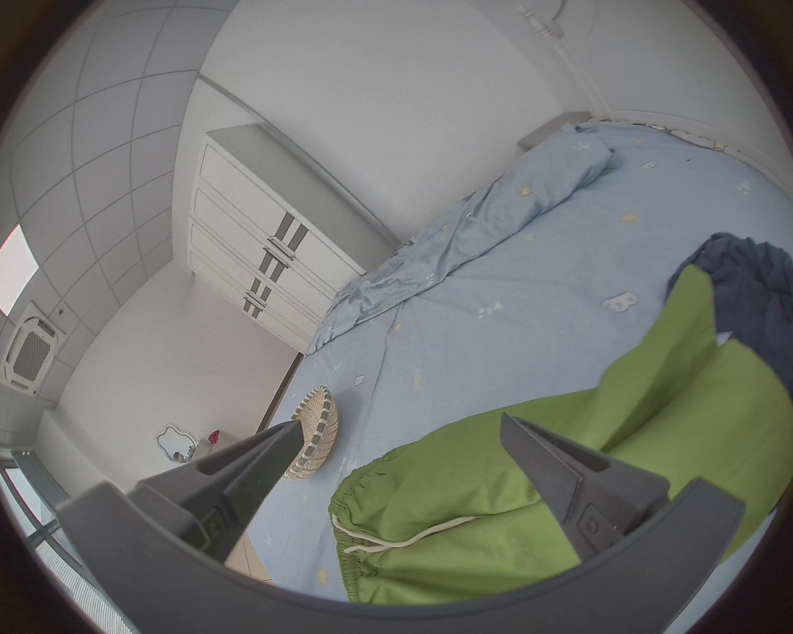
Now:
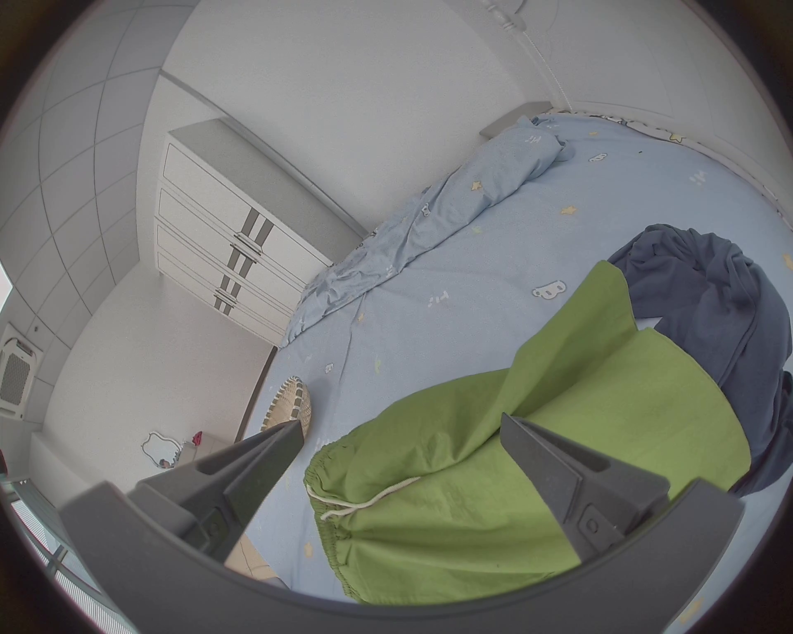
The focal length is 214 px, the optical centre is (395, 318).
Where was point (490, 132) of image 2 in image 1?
[530, 142]
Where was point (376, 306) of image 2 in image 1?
[416, 316]
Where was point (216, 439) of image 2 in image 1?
[233, 440]
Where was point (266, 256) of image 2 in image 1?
[298, 262]
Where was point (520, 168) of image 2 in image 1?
[571, 174]
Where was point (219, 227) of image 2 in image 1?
[254, 230]
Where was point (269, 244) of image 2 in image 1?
[302, 250]
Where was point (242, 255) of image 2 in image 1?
[274, 259]
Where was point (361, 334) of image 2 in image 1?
[398, 345]
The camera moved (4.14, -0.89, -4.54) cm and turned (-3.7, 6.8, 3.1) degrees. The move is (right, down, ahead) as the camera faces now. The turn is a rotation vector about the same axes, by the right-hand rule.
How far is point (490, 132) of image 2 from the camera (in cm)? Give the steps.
In image 1: (530, 142)
Lens distortion: too large to triangulate
Depth by eye ≈ 88.9 cm
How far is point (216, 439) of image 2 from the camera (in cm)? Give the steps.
In image 1: (233, 440)
Lens distortion: too large to triangulate
Depth by eye ≈ 205.3 cm
